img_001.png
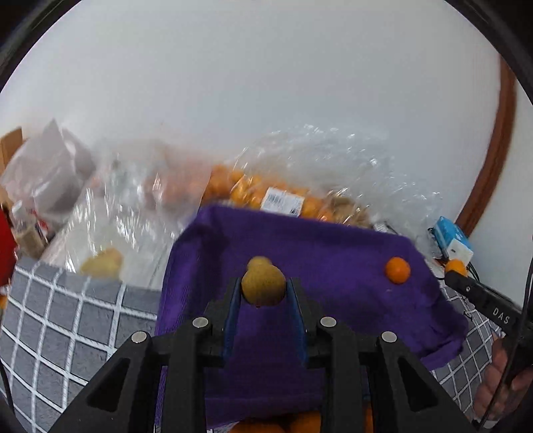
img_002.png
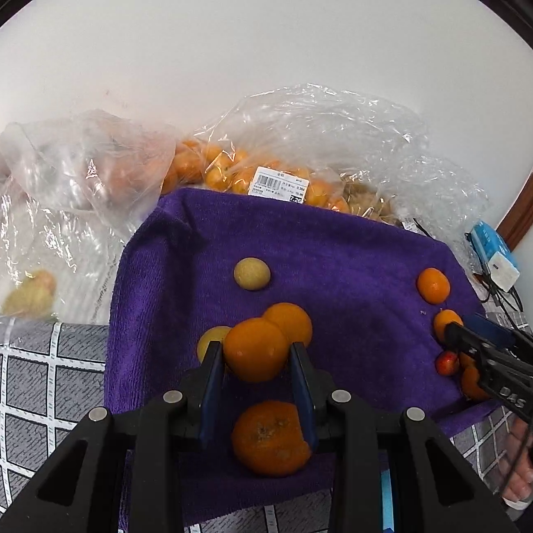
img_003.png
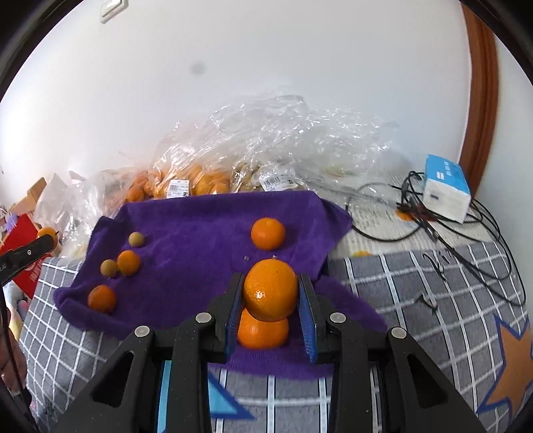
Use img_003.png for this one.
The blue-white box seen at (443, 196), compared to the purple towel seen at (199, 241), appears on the right side in the image.
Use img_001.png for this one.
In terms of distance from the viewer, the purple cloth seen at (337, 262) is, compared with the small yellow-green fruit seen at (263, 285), farther.
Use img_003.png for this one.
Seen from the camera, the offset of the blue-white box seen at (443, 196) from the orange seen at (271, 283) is 27.6 cm to the right, 7.8 cm up and 13.8 cm forward.
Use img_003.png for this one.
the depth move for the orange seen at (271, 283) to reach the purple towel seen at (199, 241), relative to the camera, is farther
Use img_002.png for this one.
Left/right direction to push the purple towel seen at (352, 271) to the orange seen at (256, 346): left.
